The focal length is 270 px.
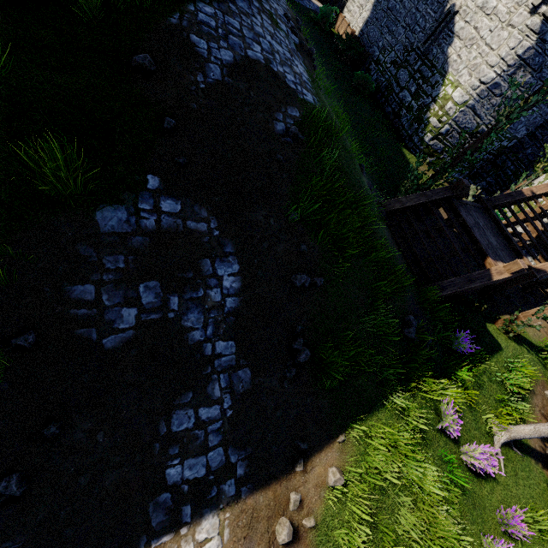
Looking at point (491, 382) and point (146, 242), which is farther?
point (491, 382)

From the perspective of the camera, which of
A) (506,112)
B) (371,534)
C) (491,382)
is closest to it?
(371,534)

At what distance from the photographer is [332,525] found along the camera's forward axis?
4.60 metres

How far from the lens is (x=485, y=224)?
385 inches

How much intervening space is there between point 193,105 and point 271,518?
7.01 metres

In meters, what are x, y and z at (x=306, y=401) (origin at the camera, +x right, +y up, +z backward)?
(0.60, -2.31, -4.97)

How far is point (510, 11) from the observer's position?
42.9 feet

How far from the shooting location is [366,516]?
4.49 metres

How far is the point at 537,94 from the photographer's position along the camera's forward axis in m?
8.10

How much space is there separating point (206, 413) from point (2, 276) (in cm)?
318

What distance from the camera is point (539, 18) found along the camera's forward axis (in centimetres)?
1226

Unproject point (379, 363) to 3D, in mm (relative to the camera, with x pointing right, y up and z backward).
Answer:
(2103, -1780, -5449)

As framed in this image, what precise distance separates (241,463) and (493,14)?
21692 millimetres

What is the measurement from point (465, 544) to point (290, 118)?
31.4ft

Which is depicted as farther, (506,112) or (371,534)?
(506,112)

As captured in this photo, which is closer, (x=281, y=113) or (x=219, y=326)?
(x=219, y=326)

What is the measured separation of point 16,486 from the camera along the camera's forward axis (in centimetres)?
307

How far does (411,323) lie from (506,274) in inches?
153

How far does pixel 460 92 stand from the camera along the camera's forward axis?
1498 centimetres

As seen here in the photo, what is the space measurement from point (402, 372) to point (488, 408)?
383cm

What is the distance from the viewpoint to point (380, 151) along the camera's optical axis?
47.1ft

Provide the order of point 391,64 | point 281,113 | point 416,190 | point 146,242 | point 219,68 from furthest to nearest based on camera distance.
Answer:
point 391,64 → point 416,190 → point 281,113 → point 219,68 → point 146,242

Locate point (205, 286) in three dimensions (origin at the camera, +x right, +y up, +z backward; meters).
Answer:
(-1.10, -0.20, -4.44)
